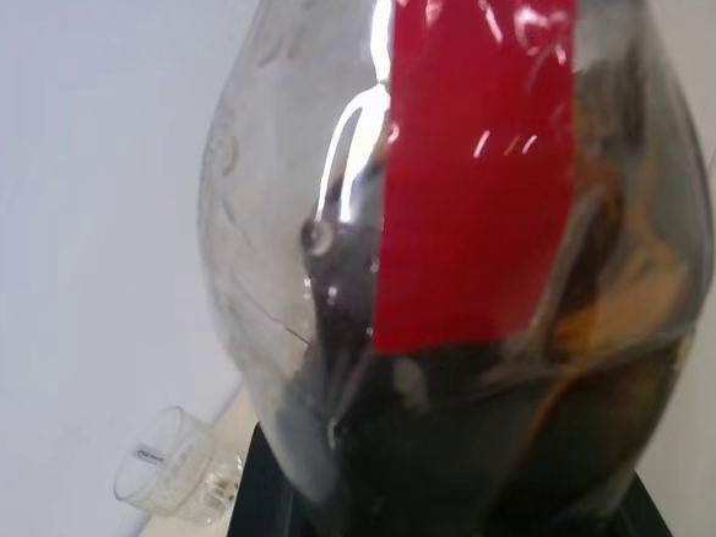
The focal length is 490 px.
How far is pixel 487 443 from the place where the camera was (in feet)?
0.20

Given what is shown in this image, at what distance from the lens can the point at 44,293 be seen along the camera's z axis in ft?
1.40

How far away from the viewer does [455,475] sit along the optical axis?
2.34 inches

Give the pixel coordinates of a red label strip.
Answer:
[475, 163]

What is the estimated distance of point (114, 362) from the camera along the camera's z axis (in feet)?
1.50

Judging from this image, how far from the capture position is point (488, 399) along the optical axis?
0.07 meters

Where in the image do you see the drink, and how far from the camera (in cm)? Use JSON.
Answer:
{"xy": [470, 434], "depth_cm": 6.2}

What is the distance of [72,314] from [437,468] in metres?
0.47

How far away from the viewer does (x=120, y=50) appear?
1.475ft

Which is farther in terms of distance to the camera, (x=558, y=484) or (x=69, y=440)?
(x=69, y=440)

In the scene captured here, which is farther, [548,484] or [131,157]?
[131,157]

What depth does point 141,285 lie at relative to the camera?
18.62 inches

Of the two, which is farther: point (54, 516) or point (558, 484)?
point (54, 516)

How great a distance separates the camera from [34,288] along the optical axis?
1.384ft

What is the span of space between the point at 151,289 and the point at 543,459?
47.4 cm

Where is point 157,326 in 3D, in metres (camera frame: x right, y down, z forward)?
(-0.197, 0.058, 0.480)

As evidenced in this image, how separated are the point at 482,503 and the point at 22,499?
498 millimetres

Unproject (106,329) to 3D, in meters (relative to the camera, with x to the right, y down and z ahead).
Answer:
(-0.235, 0.057, 0.455)
